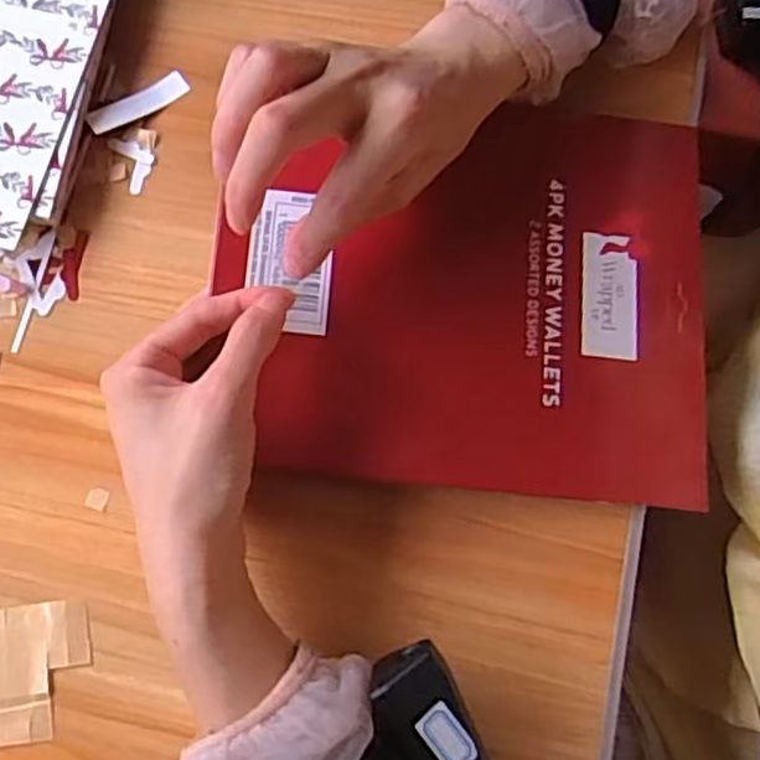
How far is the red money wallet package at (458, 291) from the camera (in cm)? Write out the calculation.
Edge pixels: (258, 384), (704, 384)
Real size: about 21.4 cm
Apparent size = 704 - 258 = 446 px
Focal length: about 810 px
Depth = focal length * real size / apparent size = 810 * 21.4 / 446 = 38.9 cm
